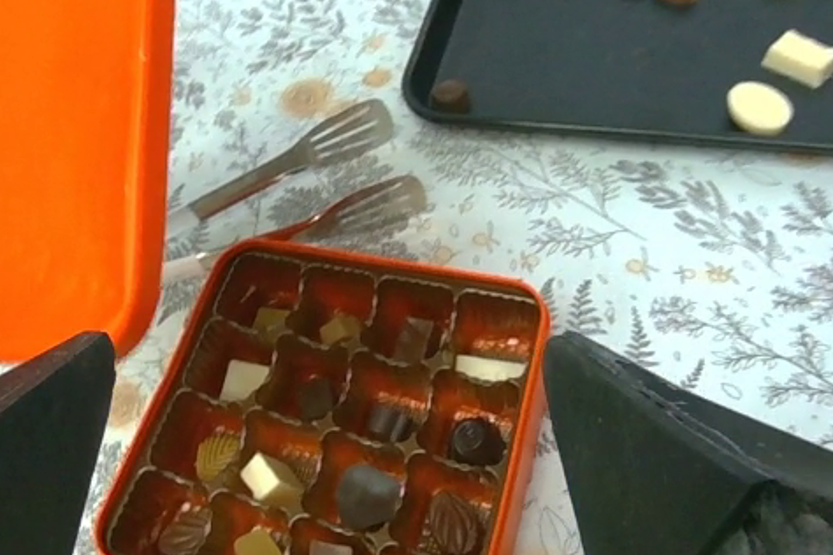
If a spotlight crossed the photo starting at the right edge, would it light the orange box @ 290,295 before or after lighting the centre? after
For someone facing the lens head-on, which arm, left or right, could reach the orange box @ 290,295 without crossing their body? right
